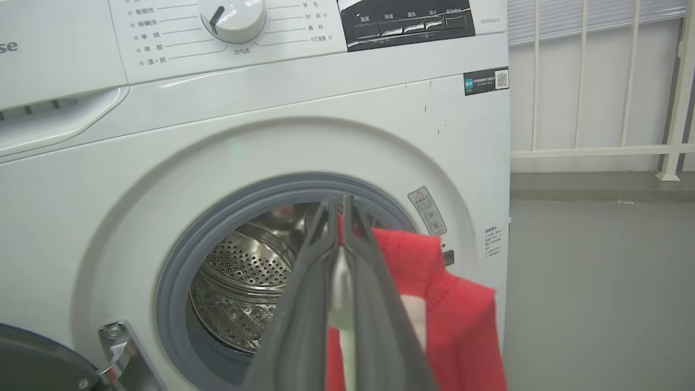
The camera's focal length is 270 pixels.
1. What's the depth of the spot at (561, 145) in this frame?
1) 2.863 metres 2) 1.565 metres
2)
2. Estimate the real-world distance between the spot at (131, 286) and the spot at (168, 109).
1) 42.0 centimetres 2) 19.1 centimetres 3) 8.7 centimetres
2)
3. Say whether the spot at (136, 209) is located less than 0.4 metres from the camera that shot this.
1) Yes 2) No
1)
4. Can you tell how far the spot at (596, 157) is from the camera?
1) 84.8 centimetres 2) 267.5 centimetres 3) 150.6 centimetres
3)
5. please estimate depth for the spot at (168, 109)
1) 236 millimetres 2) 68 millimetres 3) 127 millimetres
1)
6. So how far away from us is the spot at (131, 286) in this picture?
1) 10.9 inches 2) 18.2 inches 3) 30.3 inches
1)
